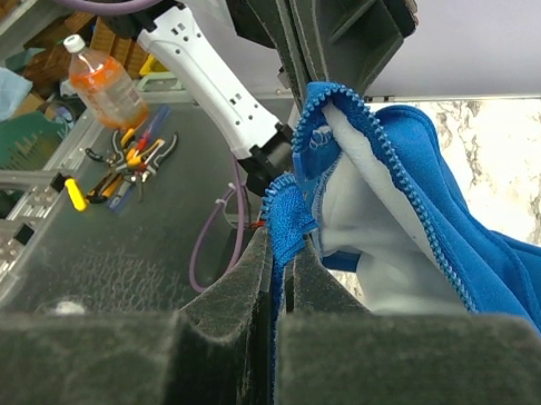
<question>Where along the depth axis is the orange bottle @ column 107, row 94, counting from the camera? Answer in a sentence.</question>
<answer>The orange bottle @ column 107, row 94 sits 32.9 inches from the camera.</answer>
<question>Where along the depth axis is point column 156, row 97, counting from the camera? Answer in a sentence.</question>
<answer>Point column 156, row 97 sits 38.0 inches from the camera.</answer>
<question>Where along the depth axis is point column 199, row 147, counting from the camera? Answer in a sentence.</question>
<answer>Point column 199, row 147 sits 32.4 inches from the camera.</answer>
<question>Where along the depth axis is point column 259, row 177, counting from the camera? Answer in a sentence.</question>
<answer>Point column 259, row 177 sits 22.8 inches from the camera.</answer>
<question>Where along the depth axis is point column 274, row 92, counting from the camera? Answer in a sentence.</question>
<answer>Point column 274, row 92 sits 33.9 inches from the camera.</answer>
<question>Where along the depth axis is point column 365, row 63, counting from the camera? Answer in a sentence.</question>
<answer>Point column 365, row 63 sits 7.3 inches from the camera.</answer>
